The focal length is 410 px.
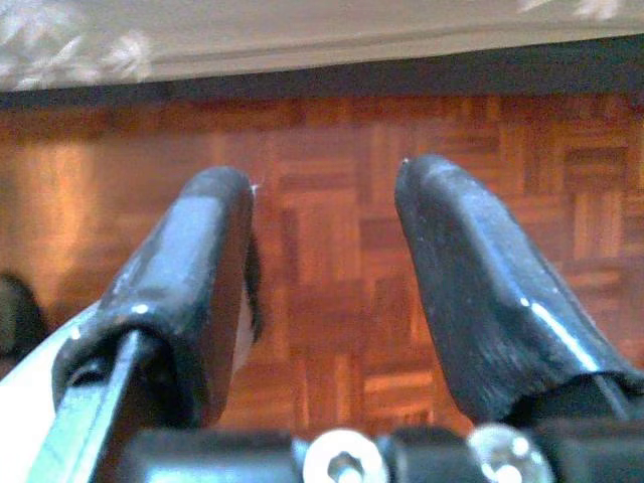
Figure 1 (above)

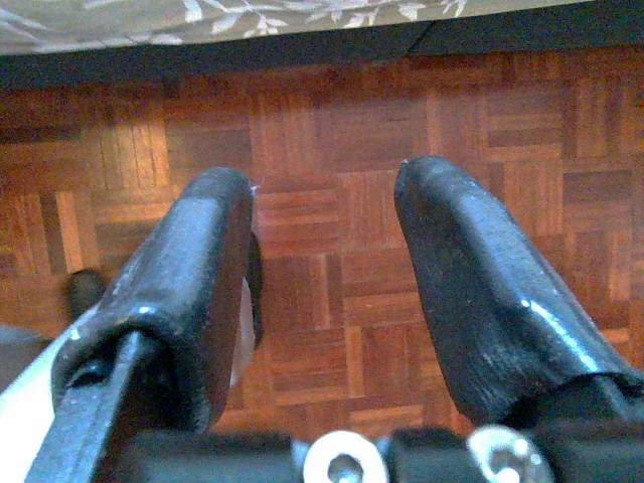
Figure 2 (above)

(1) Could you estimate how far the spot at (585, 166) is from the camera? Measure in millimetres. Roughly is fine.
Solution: 703mm
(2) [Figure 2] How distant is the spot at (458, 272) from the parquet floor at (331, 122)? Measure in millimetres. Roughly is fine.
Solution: 616mm
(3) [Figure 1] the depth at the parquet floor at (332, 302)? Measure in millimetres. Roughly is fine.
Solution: 705mm
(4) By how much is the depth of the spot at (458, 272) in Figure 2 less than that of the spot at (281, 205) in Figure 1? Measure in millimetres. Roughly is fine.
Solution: 603mm
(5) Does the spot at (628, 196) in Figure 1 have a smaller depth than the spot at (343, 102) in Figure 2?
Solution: no
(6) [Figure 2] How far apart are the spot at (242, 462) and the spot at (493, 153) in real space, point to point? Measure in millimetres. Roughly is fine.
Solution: 721mm
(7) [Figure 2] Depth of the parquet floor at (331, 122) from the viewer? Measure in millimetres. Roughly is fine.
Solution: 650mm
